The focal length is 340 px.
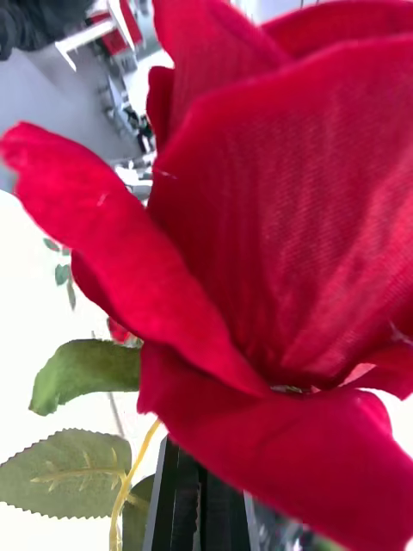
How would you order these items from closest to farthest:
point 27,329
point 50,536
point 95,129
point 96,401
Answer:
point 50,536
point 27,329
point 96,401
point 95,129

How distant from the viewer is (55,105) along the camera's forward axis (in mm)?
3116

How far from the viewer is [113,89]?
17.141ft

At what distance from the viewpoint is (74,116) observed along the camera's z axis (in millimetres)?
3514

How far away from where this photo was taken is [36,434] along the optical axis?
458 mm

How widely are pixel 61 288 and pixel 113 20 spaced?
4511mm

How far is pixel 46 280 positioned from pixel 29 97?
9.026 feet

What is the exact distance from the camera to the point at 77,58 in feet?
14.35

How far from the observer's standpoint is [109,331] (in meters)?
0.71

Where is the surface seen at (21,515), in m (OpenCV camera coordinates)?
(-0.215, 0.283, 0.393)

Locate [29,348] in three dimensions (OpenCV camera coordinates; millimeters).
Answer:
(-265, 110, 509)

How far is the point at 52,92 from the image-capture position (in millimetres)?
3167

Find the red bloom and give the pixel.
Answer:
(275,233)

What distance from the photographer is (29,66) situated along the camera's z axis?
113.79 inches

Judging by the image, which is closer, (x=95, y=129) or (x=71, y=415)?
(x=71, y=415)

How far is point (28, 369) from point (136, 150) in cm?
593.1

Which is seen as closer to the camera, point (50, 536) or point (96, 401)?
point (50, 536)

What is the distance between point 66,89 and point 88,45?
2.30 meters
